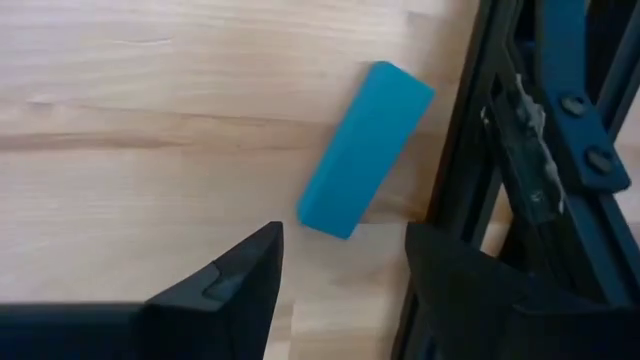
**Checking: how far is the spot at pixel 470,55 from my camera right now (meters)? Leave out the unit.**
0.130

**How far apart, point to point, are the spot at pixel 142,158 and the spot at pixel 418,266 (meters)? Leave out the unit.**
0.107

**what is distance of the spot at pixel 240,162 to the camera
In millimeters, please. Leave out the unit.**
130

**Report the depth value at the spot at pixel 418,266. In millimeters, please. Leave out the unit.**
108

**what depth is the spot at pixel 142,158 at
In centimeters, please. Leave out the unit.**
12.2

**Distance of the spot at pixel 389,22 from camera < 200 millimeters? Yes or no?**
Yes

